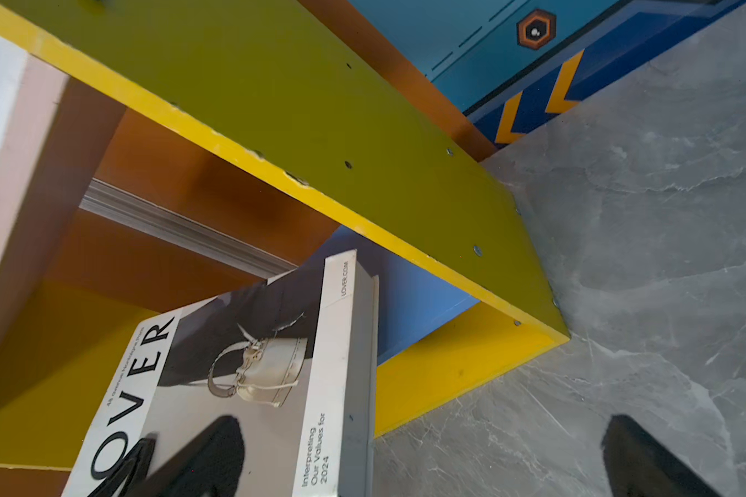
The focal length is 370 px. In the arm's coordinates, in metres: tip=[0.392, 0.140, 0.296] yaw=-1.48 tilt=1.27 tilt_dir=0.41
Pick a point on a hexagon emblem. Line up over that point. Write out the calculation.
Hexagon emblem: at (538, 25)
Going straight down, the gripper lands at: (710, 495)
Gap right in the image ~ 0.031 m (measured in the arm's xy plane; from this camera angle, the point appears left of the landing spot)
Gap up in the image ~ 0.405 m
Image right, in the arm's axes = (cos(yaw), sin(yaw)) = (cos(-1.48), sin(-1.48)) = (0.091, -0.996)
Image up, in the arm's axes = (-sin(yaw), cos(yaw)) = (0.996, 0.091)
Move = gap right * image right + gap up * image up = 0.031 * (0.091, -0.996) + 0.405 * (0.996, 0.091) = (0.406, 0.006) m
New position = tip + move = (0.392, 0.140) + (0.406, 0.006) = (0.798, 0.146) m
Length of the move = sqrt(0.406**2 + 0.006**2) = 0.406 m
Lined up to begin with (within 0.02 m)? 0.406 >= 0.02, so no
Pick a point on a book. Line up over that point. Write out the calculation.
Book: at (266, 355)
Going straight down, the gripper lands at: (710, 495)
Gap right in the image ~ -0.221 m
Gap up in the image ~ 0.088 m
Image right, in the arm's axes = (cos(yaw), sin(yaw)) = (cos(-1.48), sin(-1.48)) = (0.091, -0.996)
Image up, in the arm's axes = (-sin(yaw), cos(yaw)) = (0.996, 0.091)
Move = gap right * image right + gap up * image up = -0.221 * (0.091, -0.996) + 0.088 * (0.996, 0.091) = (0.068, 0.228) m
New position = tip + move = (0.392, 0.140) + (0.068, 0.228) = (0.460, 0.368) m
Length of the move = sqrt(0.068**2 + 0.228**2) = 0.238 m
Lined up to begin with (within 0.02 m)? 0.238 >= 0.02, so no
